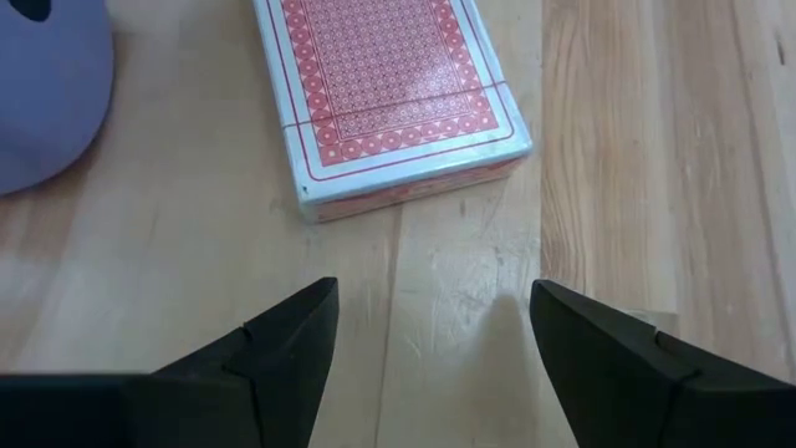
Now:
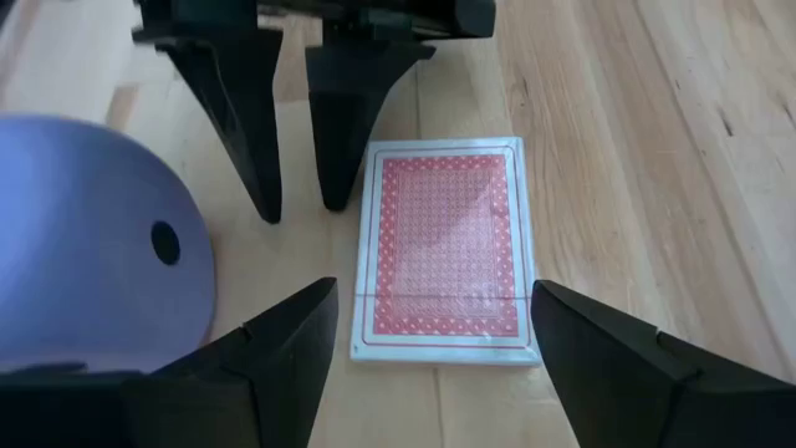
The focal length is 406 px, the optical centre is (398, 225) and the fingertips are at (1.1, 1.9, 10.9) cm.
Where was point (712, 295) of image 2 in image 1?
[725, 231]
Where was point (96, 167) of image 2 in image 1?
out of view
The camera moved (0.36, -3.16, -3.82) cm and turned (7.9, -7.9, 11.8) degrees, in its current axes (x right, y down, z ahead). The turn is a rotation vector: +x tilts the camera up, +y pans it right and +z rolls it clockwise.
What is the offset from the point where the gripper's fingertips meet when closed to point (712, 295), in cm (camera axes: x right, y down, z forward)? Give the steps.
Match in image 1: (725, 231)
Lens distortion: small
Corrected for the turn = (725, 231) rotated by (-7.9, 7.9, -11.8) degrees = (829, 209)
Shift in x = 829 - 712 = 117 px
Pixels from centre = 829 - 398 = 431 px
Depth = (focal length * move right - pixels from centre * move ahead) / shift = (406 * 0.36 - 431 * (-3.82)) / 117 = (146.16 - (-1646.42)) / 117 = 1792.58 / 117 = 15.3 cm
Right of the camera: about 12.0 cm
Down from the camera: about 2.7 cm
From the fingertips = (right, down, depth) - fingertips = (12.0, 2.7, 15.3) - (1.1, 1.9, 10.9) = (10.9, 0.8, 4.4) cm
Between the fingers? no
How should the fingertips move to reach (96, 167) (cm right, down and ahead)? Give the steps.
Match in image 1: out of view, so can't triangulate
Depth by eye: about 11.8 cm
Right of the camera = (x - centre x) * depth / focal length = (96 - 398) * 11.8 / 406 = -8.8 cm
Down from the camera = (y - centre y) * depth / focal length = (167 - 225) * 11.8 / 406 = -1.7 cm
From the fingertips = (right, down, depth) - fingertips = (-8.8, -1.7, 11.8) - (1.1, 1.9, 10.9) = (-9.9, -3.6, 0.9) cm
Between the fingers? no
